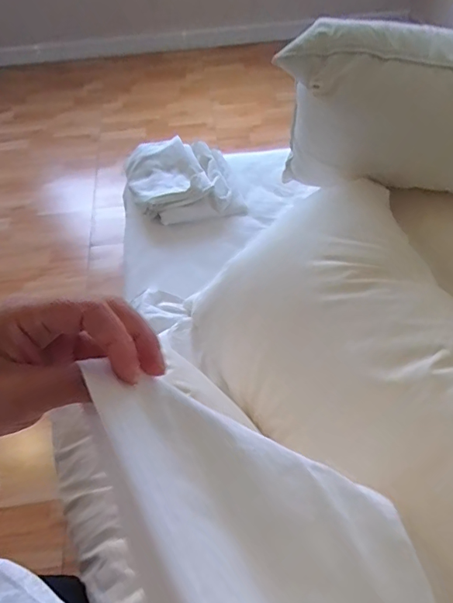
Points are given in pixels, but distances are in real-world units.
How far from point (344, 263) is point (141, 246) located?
58.6 centimetres

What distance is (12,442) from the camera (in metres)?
1.198

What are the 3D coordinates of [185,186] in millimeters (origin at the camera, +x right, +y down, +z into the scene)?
(-106, -293, 1138)

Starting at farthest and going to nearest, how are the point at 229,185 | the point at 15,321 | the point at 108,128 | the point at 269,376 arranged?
the point at 108,128
the point at 229,185
the point at 269,376
the point at 15,321

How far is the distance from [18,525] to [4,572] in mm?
884

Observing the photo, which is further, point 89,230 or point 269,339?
point 89,230

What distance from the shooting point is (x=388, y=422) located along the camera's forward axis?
0.515 metres

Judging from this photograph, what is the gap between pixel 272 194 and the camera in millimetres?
1191

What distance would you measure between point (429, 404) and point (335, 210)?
33.0 cm

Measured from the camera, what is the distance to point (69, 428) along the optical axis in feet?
1.795

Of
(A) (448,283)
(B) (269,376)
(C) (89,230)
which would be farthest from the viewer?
(C) (89,230)

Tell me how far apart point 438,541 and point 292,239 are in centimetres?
42.6

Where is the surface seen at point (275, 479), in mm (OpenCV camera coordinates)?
(34, 123, 308)

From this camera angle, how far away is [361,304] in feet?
1.956

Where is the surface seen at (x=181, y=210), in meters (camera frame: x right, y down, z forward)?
(-0.110, -0.224, 1.100)

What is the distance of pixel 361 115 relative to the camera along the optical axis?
0.697 meters

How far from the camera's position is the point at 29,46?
2.185 m

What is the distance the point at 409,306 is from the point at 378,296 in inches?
1.60

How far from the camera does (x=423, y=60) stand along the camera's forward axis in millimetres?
669

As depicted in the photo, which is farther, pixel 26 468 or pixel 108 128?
pixel 108 128

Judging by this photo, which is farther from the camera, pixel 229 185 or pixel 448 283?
pixel 229 185

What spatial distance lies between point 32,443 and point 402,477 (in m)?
1.050

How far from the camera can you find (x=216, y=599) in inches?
7.91
